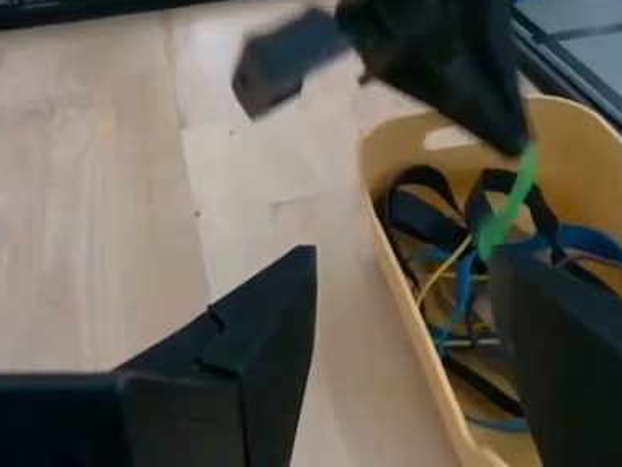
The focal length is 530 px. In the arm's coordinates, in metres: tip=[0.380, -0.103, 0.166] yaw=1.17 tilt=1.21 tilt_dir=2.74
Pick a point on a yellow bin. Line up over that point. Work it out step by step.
Yellow bin: at (606, 190)
Where the gripper would land: below the picture
Offset right in the picture ≈ 0.132 m
Offset up in the picture ≈ 0.148 m
Picture right, in the arm's axes = (cos(yaw), sin(yaw)) = (cos(1.17), sin(1.17)) = (0.390, 0.921)
Picture up, in the arm's axes = (-sin(yaw), cos(yaw)) = (-0.921, 0.390)
Move = offset right · picture right + offset up · picture up = 0.132 · (0.390, 0.921) + 0.148 · (-0.921, 0.390) = (-0.085, 0.179) m
New position = tip + move = (0.380, -0.103) + (-0.085, 0.179) = (0.295, 0.076) m
Distance to move = √((-0.085)² + 0.179²) = 0.198 m
Lined up to begin with (within 0.02 m)? 0.198 ≥ 0.02, so no
